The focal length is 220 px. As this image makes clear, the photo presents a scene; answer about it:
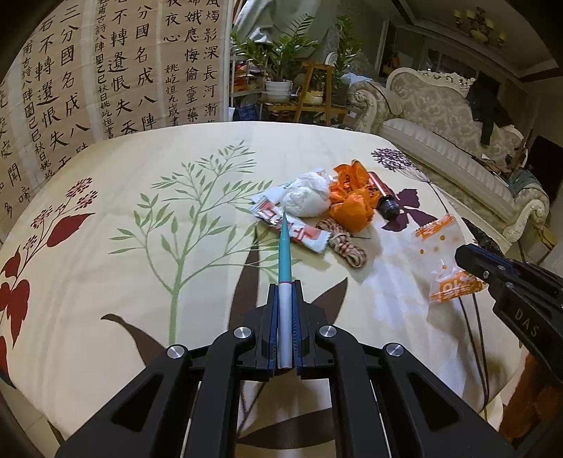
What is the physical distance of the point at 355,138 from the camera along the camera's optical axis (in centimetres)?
39.7

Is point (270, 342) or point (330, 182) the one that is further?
point (330, 182)

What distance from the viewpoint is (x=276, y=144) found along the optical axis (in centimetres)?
32.6

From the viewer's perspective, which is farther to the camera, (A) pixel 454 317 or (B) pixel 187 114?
(B) pixel 187 114

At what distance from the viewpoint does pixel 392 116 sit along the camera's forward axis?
1378 millimetres

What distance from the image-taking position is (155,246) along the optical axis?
0.165 m

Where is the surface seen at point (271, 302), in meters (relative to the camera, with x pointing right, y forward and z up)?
(-0.006, 0.101, -0.032)

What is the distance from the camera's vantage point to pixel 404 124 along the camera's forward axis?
1.259 meters

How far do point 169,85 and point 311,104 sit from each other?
79.7 cm

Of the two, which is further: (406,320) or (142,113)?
(142,113)

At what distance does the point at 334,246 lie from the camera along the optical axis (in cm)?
17.8

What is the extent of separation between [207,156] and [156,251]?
0.576ft

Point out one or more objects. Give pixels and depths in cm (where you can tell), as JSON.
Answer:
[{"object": "calligraphy screen", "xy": [88, 78]}, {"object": "cream floral cloth", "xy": [141, 226], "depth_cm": 17.9}]

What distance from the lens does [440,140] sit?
3.852 feet

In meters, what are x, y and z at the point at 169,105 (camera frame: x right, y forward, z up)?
(-0.480, 0.689, 0.549)

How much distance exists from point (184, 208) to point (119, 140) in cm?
34.9

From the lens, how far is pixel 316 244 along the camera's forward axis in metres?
0.167

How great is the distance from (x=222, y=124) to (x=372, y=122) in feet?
4.603
